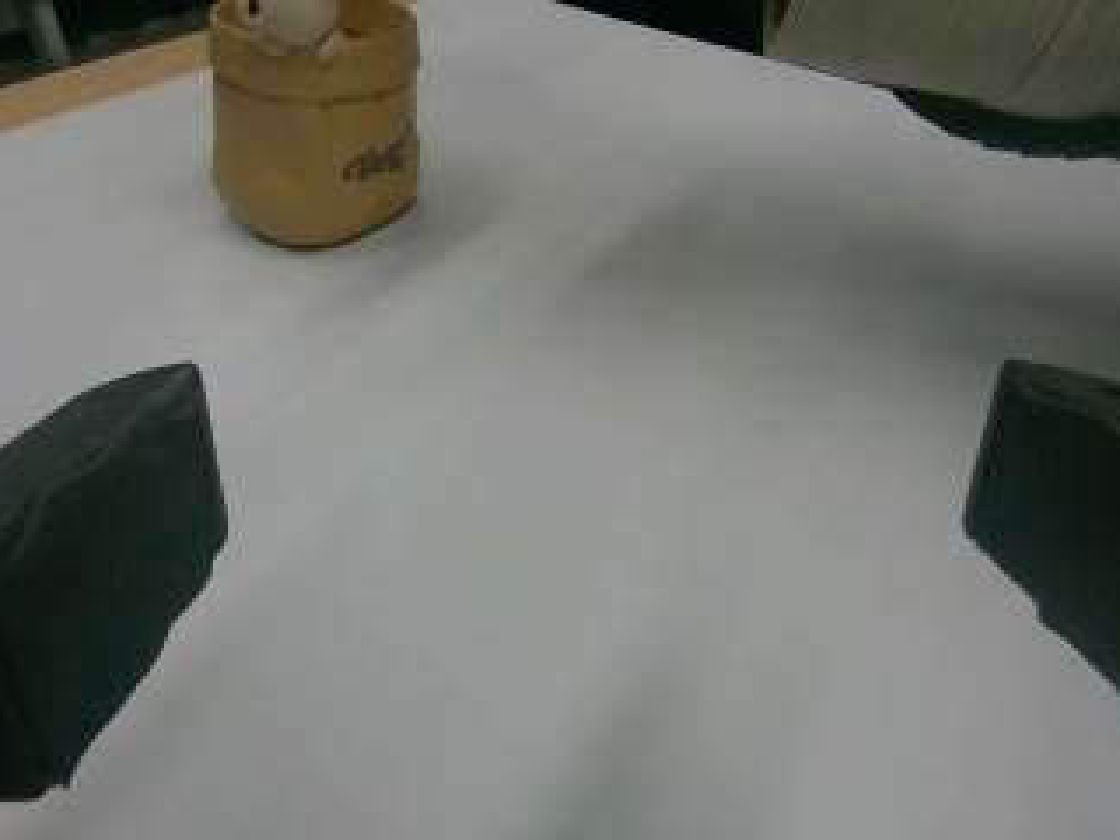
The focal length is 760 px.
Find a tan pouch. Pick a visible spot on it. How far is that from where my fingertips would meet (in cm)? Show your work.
Where the fingertips would meet: pixel (576, 387), depth ≈ 10.8 cm
Tan pouch: pixel (313, 145), depth ≈ 27.7 cm
Ahead = object depth − fingertip depth = 27.7 − 10.8 = 16.9 cm
Right of the fingertips ≈ -8.9 cm
Down from the fingertips ≈ -9.6 cm
Total distance = √(ahead² + right² + down²) = √(16.9² + (-8.9)² + (-9.6)²) = 21.4 cm
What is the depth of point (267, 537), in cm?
20.7
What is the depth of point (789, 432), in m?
0.259
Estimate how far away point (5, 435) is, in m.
0.224
